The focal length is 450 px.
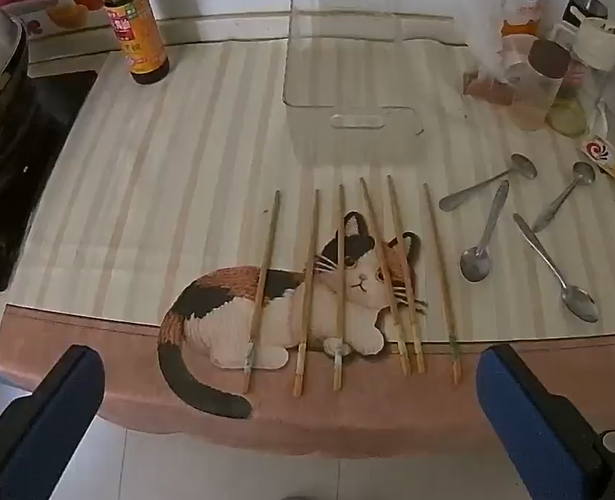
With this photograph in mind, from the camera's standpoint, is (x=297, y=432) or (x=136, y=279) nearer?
(x=297, y=432)

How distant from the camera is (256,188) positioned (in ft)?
1.713

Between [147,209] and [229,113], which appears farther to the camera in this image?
[229,113]

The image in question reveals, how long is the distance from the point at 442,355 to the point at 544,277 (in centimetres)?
15.5

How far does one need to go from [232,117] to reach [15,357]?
1.359ft

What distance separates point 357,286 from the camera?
463mm

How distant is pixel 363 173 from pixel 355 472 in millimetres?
859

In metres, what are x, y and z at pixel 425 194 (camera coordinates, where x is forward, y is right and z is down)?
(0.510, 0.139, -0.064)

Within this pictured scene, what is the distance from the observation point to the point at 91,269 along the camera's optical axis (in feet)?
1.574

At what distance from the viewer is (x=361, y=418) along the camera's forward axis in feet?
1.322

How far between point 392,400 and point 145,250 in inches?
12.33

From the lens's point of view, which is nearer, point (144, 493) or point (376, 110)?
point (376, 110)

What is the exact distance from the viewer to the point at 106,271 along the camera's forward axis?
1.569 ft

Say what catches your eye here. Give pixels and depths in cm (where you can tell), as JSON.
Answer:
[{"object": "soy sauce bottle", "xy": [132, 12], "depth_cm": 50.1}, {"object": "clear plastic bin", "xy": [344, 62]}]

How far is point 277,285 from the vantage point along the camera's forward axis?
466 millimetres

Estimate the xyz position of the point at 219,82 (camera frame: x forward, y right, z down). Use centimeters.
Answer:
(61.0, -12.7, -24.2)

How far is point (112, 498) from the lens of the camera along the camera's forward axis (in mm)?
1033

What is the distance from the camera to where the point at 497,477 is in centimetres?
103.7
